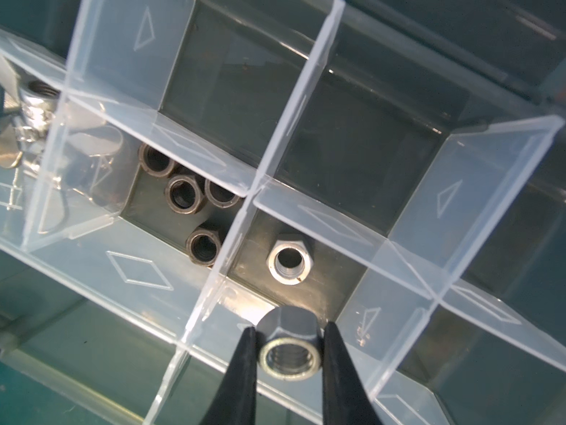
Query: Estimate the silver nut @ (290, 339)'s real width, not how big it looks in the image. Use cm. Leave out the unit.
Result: 2.2
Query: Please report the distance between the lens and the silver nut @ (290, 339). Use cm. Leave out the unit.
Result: 8.2
